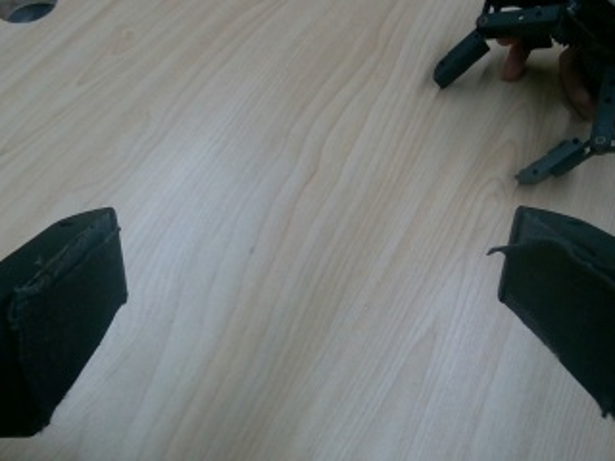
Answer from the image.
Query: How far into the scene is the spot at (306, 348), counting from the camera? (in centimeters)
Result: 23.0 centimeters.
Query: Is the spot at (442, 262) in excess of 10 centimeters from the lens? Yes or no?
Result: yes
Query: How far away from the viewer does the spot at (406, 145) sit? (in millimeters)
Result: Somewhere near 298 millimeters.
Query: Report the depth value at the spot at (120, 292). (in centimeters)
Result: Estimated at 8.9 centimeters.
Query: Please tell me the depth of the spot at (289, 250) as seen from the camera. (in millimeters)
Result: Depth: 255 millimeters.
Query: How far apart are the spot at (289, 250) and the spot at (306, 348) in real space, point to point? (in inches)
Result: Best guess: 2.3 inches.
